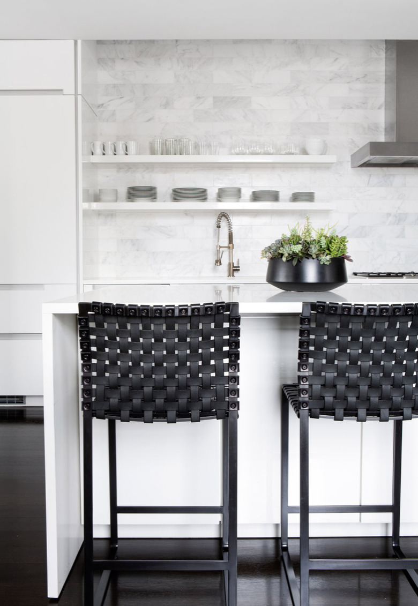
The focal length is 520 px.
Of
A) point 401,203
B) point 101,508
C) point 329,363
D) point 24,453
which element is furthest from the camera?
point 401,203

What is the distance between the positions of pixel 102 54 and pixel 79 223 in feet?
5.16

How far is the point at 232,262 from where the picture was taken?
4.08 meters

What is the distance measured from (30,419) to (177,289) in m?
1.89

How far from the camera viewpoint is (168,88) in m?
4.30

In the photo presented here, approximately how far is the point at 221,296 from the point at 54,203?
2251mm

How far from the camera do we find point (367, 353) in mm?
1434

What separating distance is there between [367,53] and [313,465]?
12.1 feet

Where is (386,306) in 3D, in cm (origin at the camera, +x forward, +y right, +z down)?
(140, 48, 1)

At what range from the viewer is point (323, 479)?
1941 millimetres

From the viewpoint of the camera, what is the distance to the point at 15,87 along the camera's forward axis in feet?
12.0

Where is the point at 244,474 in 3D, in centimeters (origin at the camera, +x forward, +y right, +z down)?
(194, 13, 65)

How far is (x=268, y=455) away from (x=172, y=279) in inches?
84.5

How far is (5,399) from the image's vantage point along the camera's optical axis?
385 centimetres

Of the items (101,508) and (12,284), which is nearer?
(101,508)

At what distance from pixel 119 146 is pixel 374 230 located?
221cm

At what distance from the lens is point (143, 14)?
343cm

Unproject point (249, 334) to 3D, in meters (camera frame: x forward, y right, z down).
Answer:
(1.91, 0.15, 0.11)

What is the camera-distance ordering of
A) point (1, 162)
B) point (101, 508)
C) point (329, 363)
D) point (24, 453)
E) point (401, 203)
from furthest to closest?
point (401, 203) → point (1, 162) → point (24, 453) → point (101, 508) → point (329, 363)

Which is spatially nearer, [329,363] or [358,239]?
[329,363]

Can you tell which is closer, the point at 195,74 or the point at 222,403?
the point at 222,403

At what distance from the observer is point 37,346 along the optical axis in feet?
12.4

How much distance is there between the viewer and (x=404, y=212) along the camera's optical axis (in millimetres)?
4352
